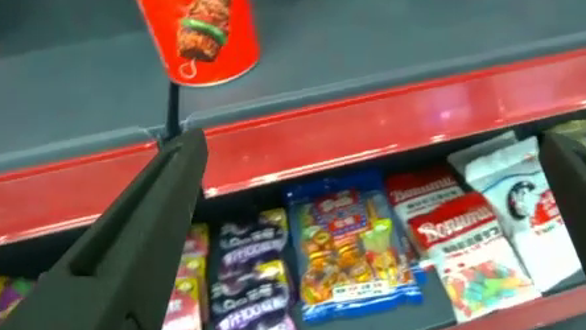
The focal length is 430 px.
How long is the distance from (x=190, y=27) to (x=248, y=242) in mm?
453

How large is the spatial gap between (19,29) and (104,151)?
21.7 centimetres

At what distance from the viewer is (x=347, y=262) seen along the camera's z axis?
23.70 inches

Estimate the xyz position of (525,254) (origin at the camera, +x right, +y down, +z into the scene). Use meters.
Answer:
(0.332, 0.127, 0.583)

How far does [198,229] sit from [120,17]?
0.392 metres

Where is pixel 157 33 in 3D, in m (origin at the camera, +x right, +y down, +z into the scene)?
(-0.080, -0.079, 0.271)

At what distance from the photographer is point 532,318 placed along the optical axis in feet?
1.852

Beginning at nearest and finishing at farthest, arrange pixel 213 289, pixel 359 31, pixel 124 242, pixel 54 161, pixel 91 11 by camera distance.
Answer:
1. pixel 124 242
2. pixel 54 161
3. pixel 359 31
4. pixel 91 11
5. pixel 213 289

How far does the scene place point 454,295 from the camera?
0.568 meters

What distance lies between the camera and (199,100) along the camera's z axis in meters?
0.276

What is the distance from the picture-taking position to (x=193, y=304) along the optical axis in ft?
1.946

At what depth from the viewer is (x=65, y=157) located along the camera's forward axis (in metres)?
0.259

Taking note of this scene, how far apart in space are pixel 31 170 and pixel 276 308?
1.310 feet

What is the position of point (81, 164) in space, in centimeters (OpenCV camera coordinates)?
(-11.7, 0.0, 25.9)

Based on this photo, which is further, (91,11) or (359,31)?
(91,11)

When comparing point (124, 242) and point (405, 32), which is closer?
point (124, 242)

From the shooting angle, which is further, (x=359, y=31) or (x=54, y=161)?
(x=359, y=31)

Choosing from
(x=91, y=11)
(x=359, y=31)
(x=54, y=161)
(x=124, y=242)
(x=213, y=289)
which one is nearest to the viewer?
(x=124, y=242)

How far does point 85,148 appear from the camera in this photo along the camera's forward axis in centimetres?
26.0

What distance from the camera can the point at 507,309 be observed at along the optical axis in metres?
0.554

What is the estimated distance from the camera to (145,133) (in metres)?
0.262

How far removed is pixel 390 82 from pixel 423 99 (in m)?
0.023

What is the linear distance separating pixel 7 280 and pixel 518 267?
0.749 metres
